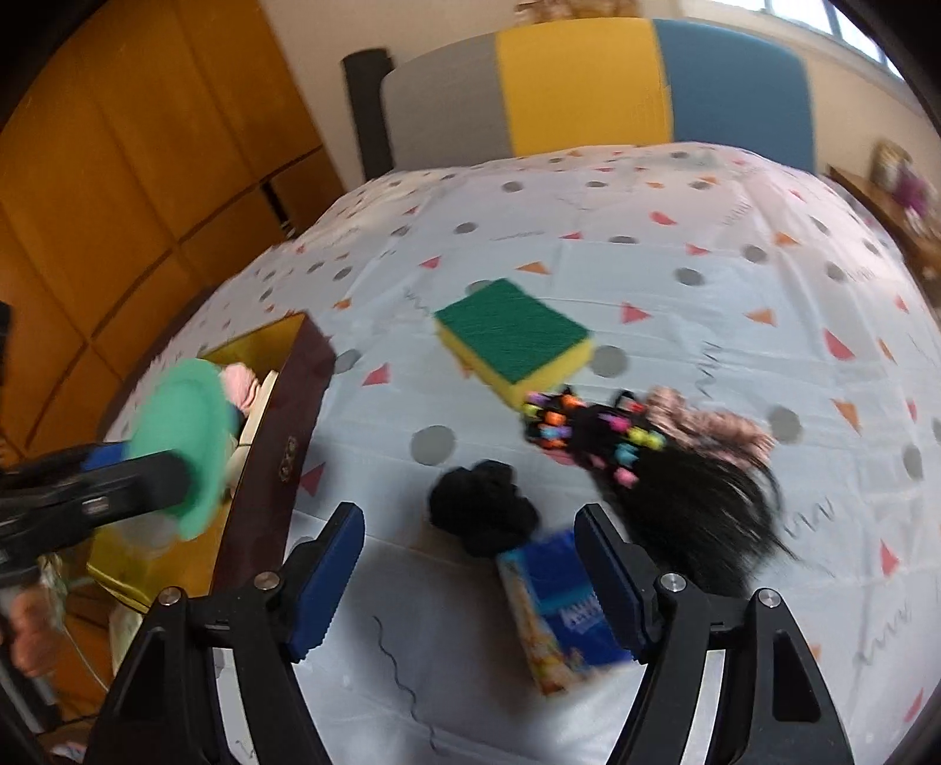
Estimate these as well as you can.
Taking x to grow rightward, would the offset dx = x_object - x_centre for the pinkish scrunchie near (711,424) be positive or negative?
Answer: positive
To help someone find the pinkish scrunchie near (711,424), should I tell them to look right of the blue-and-yellow packet near (564,611) in the image?
Answer: yes
Which is nearer to bumping into the top border of the picture: the pinkish scrunchie near (711,424) or the blue-and-yellow packet near (564,611)?
Answer: the pinkish scrunchie
If a loop walks image rows from top to bottom, which of the pinkish scrunchie near (711,424) or the blue-and-yellow packet near (564,611) does it hit first?
Answer: the pinkish scrunchie
